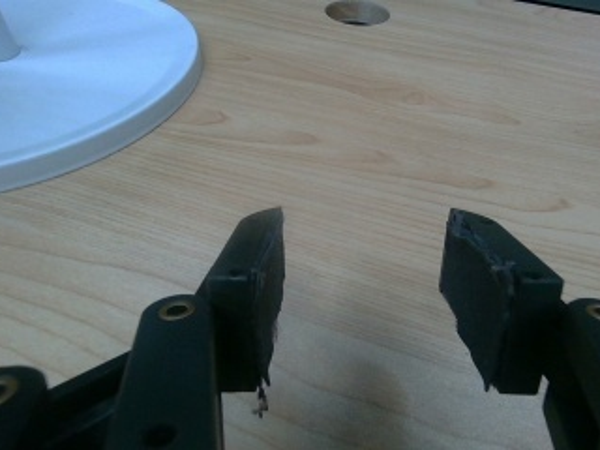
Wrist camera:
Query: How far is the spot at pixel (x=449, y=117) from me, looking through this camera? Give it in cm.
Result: Somewhere near 21.4 centimetres.
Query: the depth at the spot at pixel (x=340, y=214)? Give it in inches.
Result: 6.5 inches.
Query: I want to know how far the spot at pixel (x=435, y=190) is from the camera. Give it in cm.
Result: That's 17.6 centimetres.
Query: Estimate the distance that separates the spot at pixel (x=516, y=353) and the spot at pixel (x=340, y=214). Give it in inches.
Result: Best guess: 3.9 inches.
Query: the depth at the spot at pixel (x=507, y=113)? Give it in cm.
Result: Its depth is about 21.7 centimetres.
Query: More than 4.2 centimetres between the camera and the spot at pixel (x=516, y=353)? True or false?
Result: True
